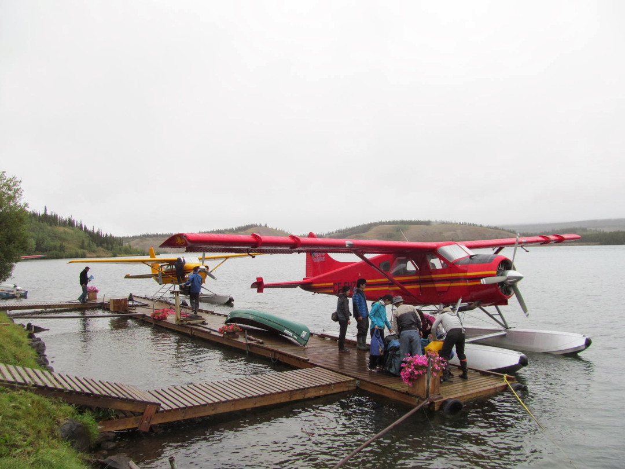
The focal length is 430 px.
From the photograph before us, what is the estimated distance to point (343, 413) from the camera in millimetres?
7449

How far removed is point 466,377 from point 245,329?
21.8 feet

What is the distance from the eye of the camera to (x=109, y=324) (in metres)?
17.6

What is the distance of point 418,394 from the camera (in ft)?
24.1

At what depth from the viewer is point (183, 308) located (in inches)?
759

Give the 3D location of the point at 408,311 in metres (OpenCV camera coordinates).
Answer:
(1.77, 1.41, 8.02)

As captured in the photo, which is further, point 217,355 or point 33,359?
point 217,355

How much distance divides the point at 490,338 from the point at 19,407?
11.1 metres

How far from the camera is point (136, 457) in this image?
574cm

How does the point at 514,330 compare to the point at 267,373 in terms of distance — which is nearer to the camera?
the point at 267,373

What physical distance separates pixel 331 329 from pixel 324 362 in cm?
771

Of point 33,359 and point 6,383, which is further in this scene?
point 33,359

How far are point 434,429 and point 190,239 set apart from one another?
533 centimetres

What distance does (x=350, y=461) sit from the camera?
5809 millimetres

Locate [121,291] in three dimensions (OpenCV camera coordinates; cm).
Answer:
(-1718, 514, 3919)

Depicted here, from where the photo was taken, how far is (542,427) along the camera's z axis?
7.03 meters

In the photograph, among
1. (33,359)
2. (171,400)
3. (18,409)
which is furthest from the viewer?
(33,359)

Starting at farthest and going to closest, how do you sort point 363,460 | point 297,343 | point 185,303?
point 185,303, point 297,343, point 363,460

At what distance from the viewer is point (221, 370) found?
10.4 m

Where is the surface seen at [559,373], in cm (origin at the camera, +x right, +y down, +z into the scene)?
(593, 334, 1043)

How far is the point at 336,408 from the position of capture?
7.71 meters

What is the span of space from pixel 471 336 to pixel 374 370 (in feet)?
17.3

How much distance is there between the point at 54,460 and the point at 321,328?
13818 mm
